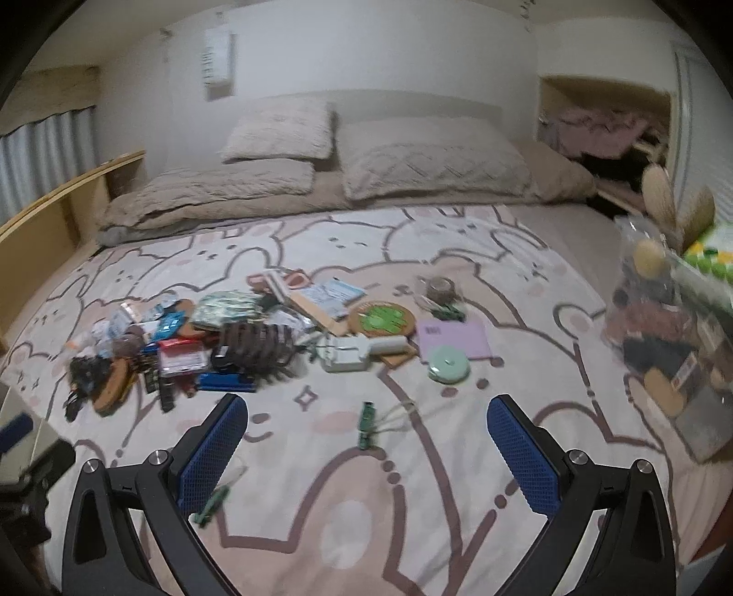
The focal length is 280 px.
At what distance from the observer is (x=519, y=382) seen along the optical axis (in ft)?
0.998

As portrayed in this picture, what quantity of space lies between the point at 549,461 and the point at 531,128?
5.316 feet

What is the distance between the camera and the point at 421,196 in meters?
0.813

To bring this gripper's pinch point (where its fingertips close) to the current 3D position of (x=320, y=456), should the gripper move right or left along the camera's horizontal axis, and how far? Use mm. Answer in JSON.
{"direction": "left", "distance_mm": 48}

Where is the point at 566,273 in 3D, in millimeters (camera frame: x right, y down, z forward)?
(417, -91, 490)

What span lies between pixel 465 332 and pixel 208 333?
1.175 ft

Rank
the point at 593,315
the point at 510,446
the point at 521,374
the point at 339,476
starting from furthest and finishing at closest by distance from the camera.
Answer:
the point at 593,315, the point at 521,374, the point at 339,476, the point at 510,446

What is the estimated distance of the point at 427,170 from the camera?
786 millimetres

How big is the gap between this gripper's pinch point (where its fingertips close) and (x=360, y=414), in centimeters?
17.1

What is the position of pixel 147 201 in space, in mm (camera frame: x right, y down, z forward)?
(-724, -372, 657)

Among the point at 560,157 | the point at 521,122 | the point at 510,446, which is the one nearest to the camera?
the point at 510,446

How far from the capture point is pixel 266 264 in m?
0.541

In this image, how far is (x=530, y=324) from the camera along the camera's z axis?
15.23 inches

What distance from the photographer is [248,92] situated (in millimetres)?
826

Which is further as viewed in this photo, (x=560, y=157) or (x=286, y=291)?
(x=560, y=157)

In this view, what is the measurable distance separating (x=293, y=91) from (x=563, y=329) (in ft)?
4.055

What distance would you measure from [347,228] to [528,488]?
2.192 feet

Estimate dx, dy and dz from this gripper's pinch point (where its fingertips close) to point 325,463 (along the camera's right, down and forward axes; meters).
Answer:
(-0.042, 0.103, 0.110)

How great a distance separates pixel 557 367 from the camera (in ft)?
1.033

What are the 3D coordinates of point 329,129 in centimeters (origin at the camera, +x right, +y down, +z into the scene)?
(-14.1, -66.3, 84.8)

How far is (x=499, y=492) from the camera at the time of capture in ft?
0.666

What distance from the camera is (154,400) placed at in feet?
0.943

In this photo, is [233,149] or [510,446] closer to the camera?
[510,446]

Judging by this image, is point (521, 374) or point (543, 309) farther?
point (543, 309)

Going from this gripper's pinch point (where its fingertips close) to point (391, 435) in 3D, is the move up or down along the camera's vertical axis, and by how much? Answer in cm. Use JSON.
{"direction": "down", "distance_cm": 8.2}

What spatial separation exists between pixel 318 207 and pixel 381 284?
1.416 feet

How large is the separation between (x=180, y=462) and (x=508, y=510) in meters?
0.257
